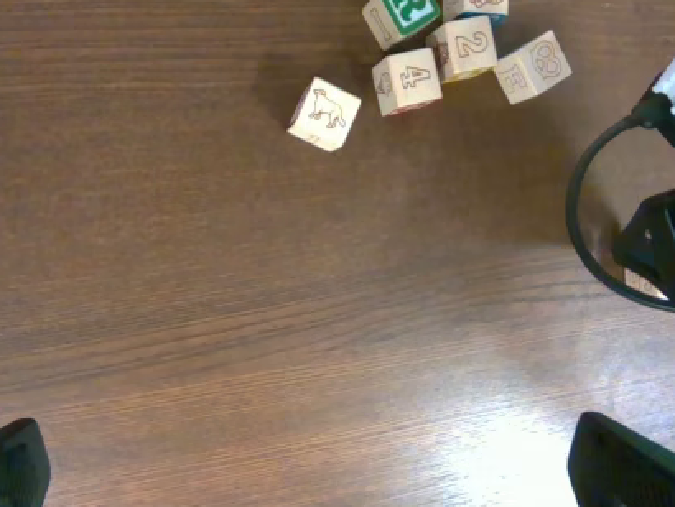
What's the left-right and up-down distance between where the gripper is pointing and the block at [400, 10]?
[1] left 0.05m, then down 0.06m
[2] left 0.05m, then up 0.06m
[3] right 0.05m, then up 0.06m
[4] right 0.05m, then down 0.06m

[3]

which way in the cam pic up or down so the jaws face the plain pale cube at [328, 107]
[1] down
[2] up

[2]

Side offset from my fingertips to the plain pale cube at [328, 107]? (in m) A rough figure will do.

right 0.01m

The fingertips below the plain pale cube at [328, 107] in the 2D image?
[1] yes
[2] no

[1]

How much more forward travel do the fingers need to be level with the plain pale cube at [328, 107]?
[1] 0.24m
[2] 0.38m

[1]

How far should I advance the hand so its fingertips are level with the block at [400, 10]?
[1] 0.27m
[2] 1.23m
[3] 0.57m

[1]

